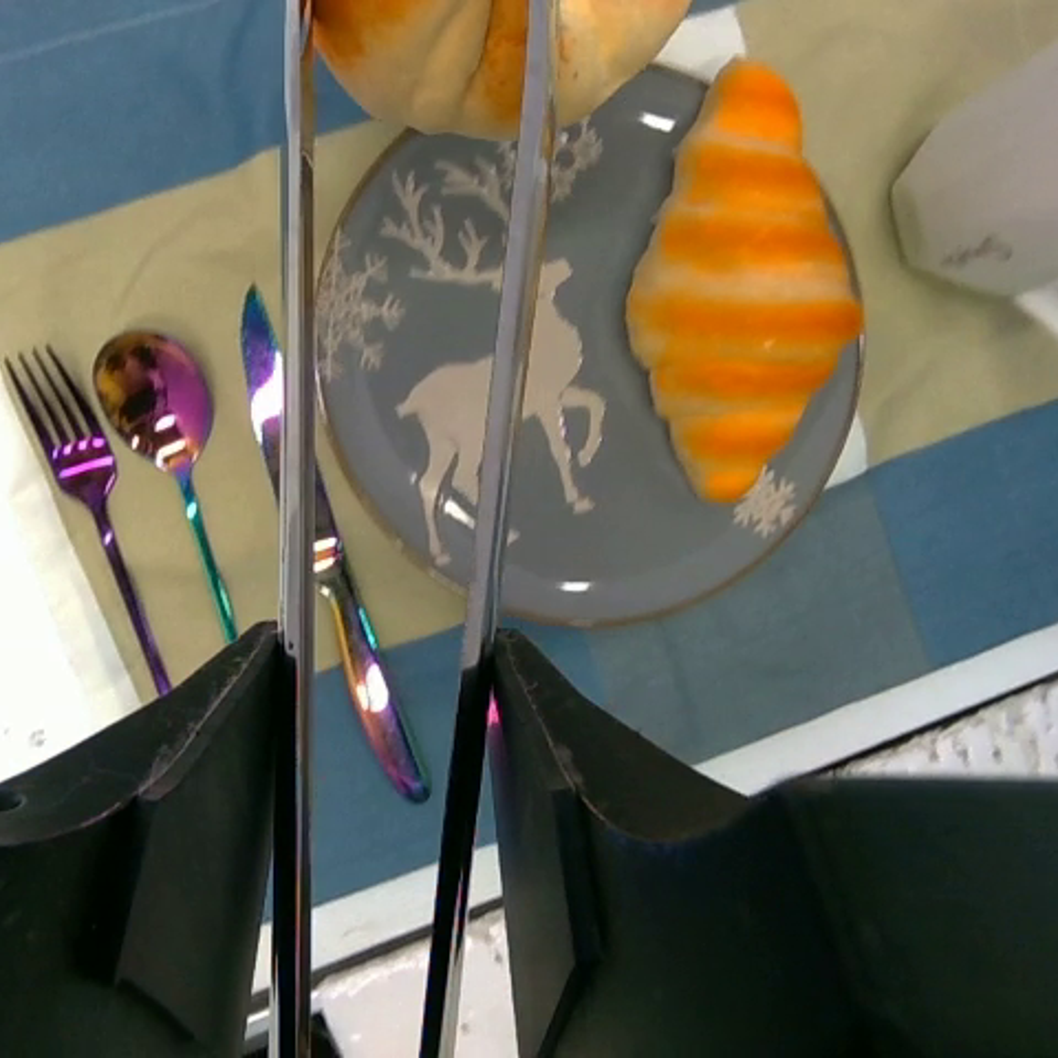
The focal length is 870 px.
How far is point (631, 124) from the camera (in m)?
0.32
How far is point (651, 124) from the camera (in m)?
0.32
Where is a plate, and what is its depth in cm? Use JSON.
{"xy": [616, 541], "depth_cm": 34.4}
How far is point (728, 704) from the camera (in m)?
0.36
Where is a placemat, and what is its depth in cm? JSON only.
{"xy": [71, 153], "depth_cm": 31.5}
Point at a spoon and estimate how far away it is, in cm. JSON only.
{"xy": [150, 384], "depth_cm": 30.4}
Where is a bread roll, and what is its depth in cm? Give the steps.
Position in the image: (743, 307)
Endpoints: (626, 315), (842, 247)
Size in the image = sqrt((842 - 626)^2 + (315 - 247)^2) = 226 px
Real size ≈ 7.6 cm
Distance = focal length * real size / size in the image = 870 * 7.6 / 226 = 29.3 cm
